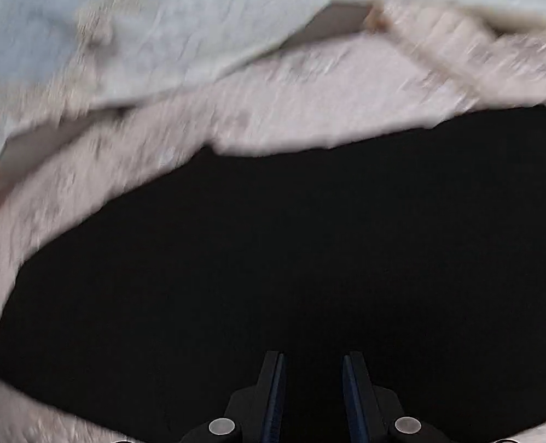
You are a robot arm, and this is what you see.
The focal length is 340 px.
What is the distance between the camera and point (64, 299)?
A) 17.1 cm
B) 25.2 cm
B
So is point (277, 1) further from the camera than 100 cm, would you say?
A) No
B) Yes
A
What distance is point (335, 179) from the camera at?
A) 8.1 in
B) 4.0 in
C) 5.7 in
A
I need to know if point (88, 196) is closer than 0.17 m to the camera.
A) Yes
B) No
B
